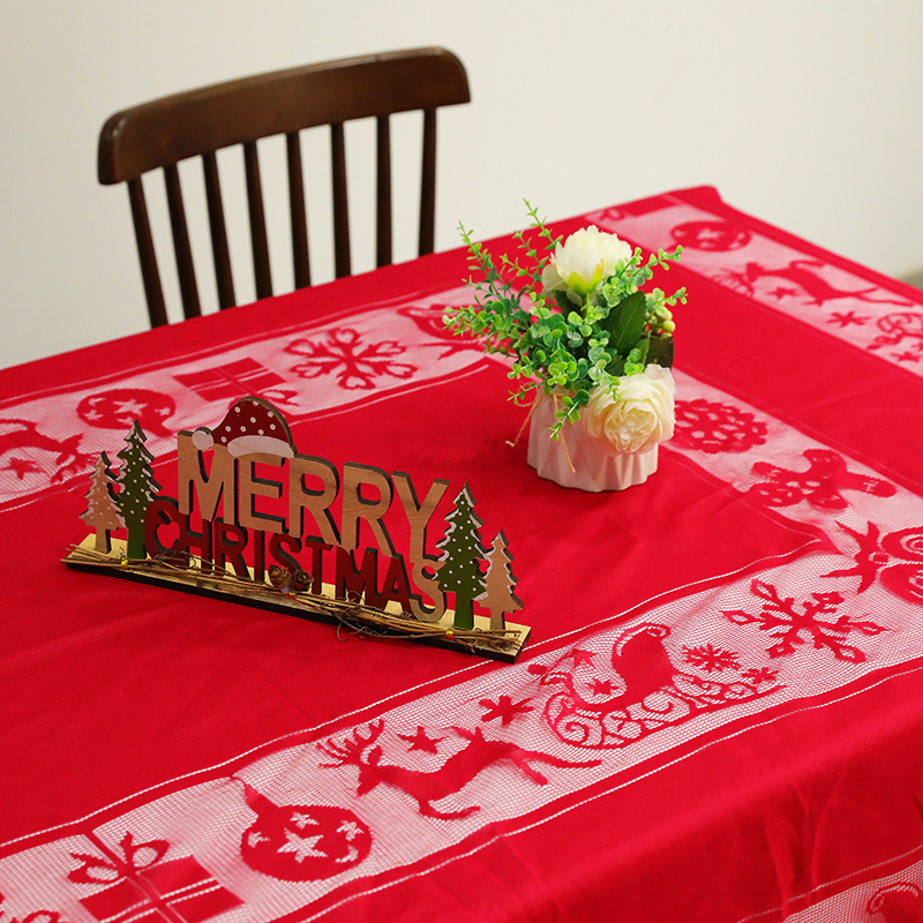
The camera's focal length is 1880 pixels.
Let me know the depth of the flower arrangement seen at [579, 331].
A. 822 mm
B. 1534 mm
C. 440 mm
B. 1534 mm
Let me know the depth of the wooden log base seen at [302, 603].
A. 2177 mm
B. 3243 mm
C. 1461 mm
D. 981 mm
C. 1461 mm
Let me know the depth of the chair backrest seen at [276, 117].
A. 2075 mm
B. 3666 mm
A. 2075 mm
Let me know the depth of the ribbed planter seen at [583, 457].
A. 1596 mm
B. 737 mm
A. 1596 mm
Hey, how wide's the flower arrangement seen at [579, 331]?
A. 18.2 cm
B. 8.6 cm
A. 18.2 cm
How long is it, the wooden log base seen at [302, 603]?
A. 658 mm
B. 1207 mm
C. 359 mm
C. 359 mm
